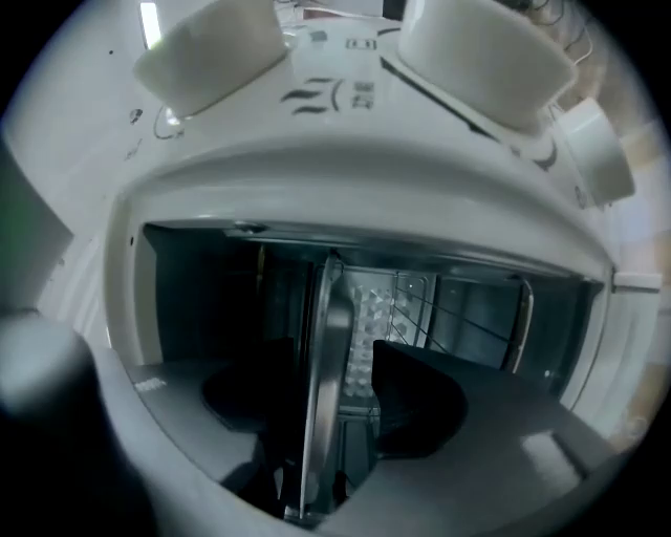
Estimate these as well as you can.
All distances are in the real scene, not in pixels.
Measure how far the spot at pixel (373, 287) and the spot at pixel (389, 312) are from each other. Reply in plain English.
I'd say 0.051 metres.
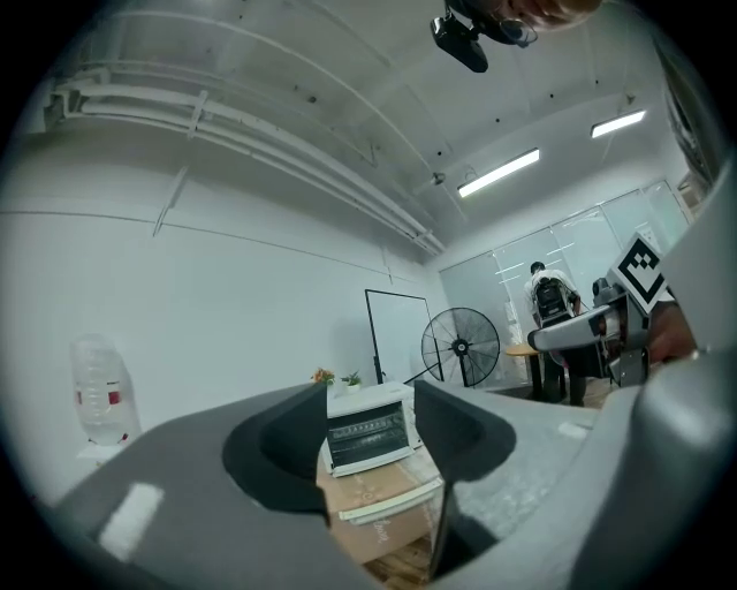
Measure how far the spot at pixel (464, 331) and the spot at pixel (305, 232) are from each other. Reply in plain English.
I'd say 1.691 metres.
